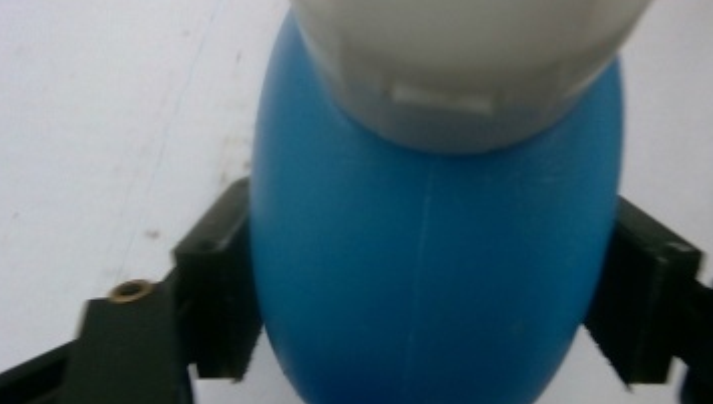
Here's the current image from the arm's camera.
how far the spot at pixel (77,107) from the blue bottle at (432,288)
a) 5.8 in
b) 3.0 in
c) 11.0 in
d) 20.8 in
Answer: c) 11.0 in
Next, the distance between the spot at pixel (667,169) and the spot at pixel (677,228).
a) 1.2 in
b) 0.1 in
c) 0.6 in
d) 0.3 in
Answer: a) 1.2 in
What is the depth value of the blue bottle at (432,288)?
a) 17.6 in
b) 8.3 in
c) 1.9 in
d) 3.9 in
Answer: c) 1.9 in
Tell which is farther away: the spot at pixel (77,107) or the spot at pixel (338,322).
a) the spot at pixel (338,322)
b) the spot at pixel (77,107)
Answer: b) the spot at pixel (77,107)
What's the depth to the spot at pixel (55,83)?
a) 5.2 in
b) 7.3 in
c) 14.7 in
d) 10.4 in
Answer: d) 10.4 in
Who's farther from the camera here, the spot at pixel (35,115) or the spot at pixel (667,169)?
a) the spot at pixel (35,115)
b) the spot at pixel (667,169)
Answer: a) the spot at pixel (35,115)
